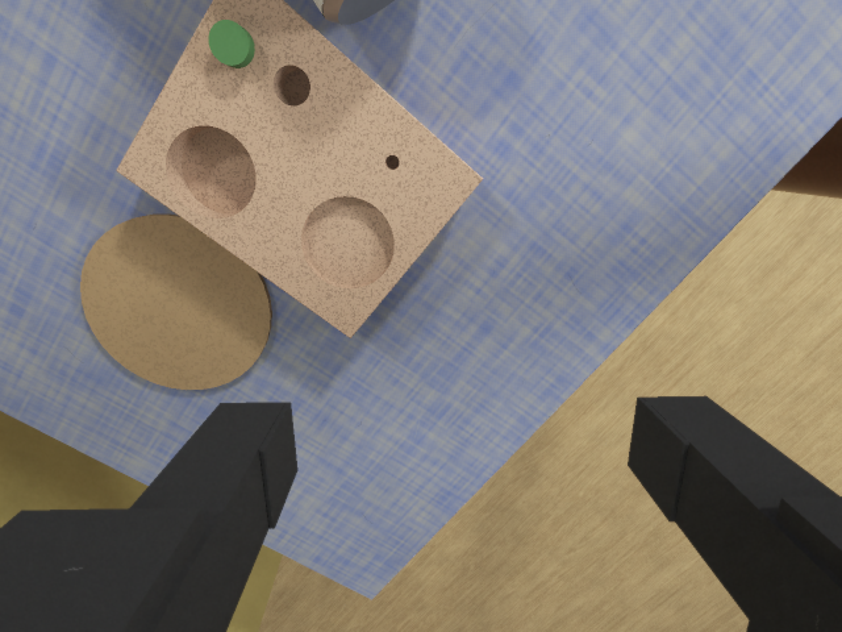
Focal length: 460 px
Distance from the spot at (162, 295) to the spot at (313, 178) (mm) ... 116mm
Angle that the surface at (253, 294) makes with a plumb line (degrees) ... 90°
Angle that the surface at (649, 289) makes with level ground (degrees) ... 0°
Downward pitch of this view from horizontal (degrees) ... 70°
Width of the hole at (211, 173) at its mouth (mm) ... 41mm
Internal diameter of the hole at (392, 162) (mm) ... 6mm
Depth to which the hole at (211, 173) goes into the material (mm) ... 15mm
